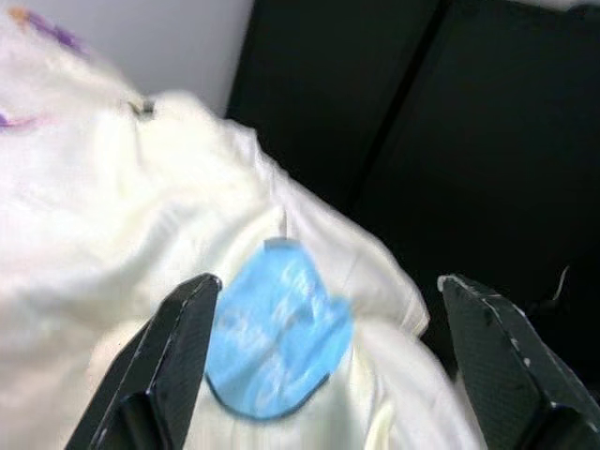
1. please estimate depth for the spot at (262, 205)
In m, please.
approximately 0.245 m
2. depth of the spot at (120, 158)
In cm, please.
approximately 23.8 cm
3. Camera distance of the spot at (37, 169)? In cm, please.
approximately 21.5 cm
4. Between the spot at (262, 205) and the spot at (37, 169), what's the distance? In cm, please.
approximately 12.9 cm
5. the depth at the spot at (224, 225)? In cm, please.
approximately 23.6 cm
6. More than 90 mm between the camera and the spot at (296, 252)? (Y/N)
Y
